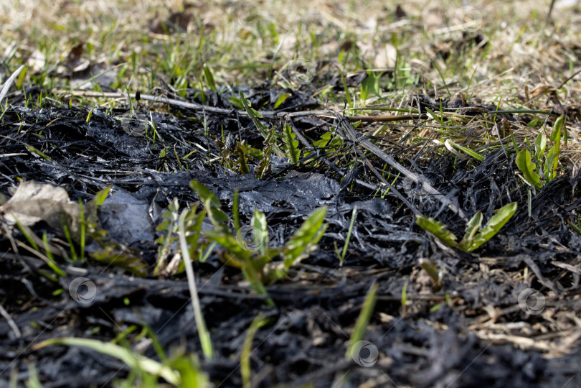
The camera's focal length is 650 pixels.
- Grasp planning: width of the thin dry stick at pixel (396,165)?
- 0.5 cm.
- Along whichever side is longest, how long is the young green shoot at pixel (470,230)?
- 6.0 cm.
- How wide do my fingers need to spread to hold the blade of grass tip at pixel (194,292)?
- 0.4 cm.
- Between the young green shoot at pixel (470,230) and the thin dry stick at pixel (396,165), what's the distance?
- 8.2 cm.
- camera to the blade of grass tip at pixel (194,292) distance pls
- 33.9 cm.
